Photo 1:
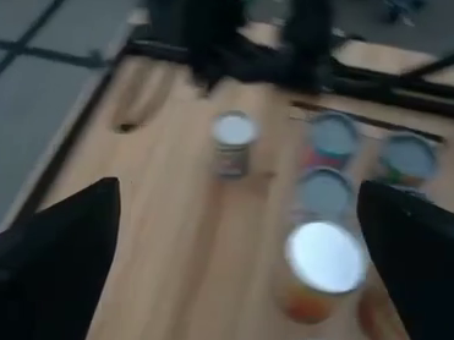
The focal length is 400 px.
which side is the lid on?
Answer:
right
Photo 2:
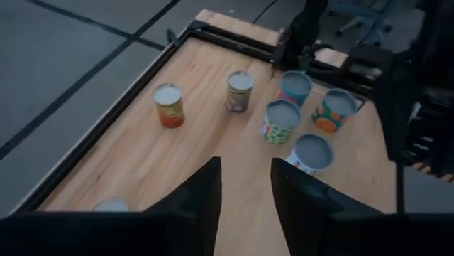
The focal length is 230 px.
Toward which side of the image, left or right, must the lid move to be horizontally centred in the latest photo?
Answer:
left
